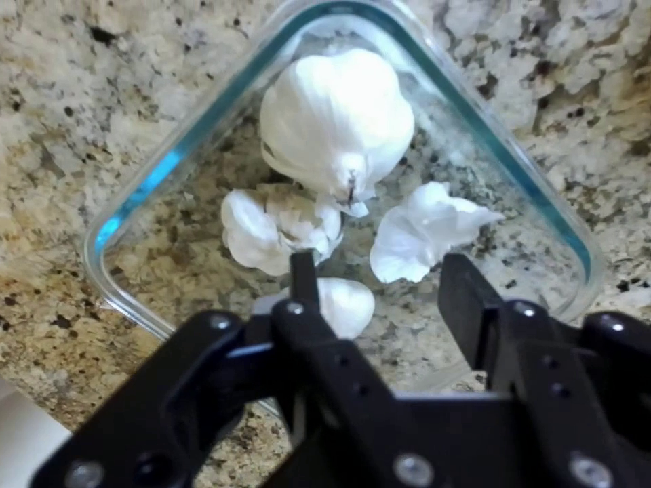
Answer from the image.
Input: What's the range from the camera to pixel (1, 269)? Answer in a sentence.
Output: The camera sees pixel (1, 269) at a depth of 28.0 centimetres.
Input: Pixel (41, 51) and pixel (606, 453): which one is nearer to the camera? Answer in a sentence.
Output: From the camera's viewpoint, the closer of pixel (41, 51) and pixel (606, 453) is pixel (606, 453).
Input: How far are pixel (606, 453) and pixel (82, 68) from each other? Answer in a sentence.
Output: The estimated distance from pixel (82, 68) to pixel (606, 453) is 23.5 centimetres.
